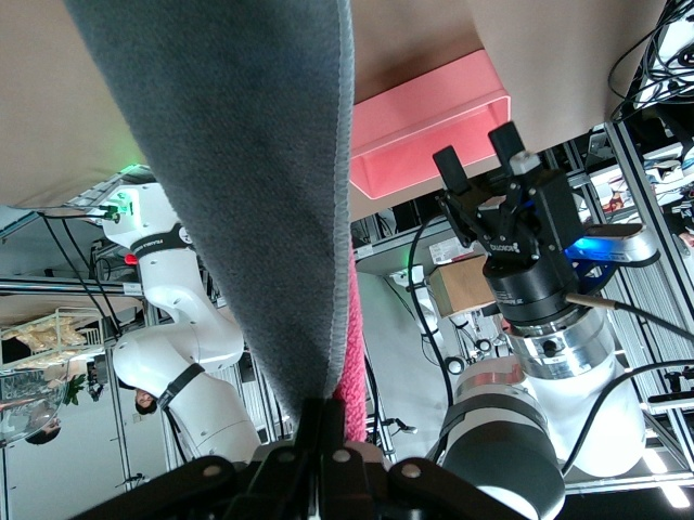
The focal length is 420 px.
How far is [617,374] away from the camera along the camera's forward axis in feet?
1.270

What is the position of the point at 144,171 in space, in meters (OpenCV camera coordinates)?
(-0.429, -0.194, 0.872)

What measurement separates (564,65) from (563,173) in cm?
70.4

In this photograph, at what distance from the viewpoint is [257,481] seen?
0.103 m

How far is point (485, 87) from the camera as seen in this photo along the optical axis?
77.3cm

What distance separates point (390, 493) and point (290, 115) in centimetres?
12.8

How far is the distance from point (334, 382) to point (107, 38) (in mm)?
152

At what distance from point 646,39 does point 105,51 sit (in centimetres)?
106.1

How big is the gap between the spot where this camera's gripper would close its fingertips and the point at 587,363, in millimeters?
308

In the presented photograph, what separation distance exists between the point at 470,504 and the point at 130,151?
0.862m

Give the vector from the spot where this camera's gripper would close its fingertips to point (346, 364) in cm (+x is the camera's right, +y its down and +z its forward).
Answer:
(0.9, -2.3, 0.2)

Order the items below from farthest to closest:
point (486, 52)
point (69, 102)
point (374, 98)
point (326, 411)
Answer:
1. point (374, 98)
2. point (486, 52)
3. point (69, 102)
4. point (326, 411)

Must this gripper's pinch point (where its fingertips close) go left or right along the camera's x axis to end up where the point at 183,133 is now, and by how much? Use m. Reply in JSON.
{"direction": "left", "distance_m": 0.051}

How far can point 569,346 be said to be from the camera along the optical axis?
0.373m

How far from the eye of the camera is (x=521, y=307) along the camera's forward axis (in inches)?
15.07

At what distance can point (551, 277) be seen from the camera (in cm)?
36.5

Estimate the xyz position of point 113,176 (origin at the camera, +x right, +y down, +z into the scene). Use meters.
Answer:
(-0.488, -0.183, 0.859)

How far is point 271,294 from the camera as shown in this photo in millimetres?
160

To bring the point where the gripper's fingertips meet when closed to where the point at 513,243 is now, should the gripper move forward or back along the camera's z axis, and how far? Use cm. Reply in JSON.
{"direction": "forward", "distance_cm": 21.0}

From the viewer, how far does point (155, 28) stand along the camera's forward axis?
0.150m

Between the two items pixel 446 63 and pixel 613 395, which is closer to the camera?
pixel 613 395

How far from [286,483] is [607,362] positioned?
14.76 inches

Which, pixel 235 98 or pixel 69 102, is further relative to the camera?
pixel 69 102

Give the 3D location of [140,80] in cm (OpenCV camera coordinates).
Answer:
(-7.7, -6.7, 15.3)

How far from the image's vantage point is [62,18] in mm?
491

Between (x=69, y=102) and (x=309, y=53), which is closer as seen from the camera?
(x=309, y=53)

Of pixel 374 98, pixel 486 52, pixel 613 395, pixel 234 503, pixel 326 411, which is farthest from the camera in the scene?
pixel 374 98
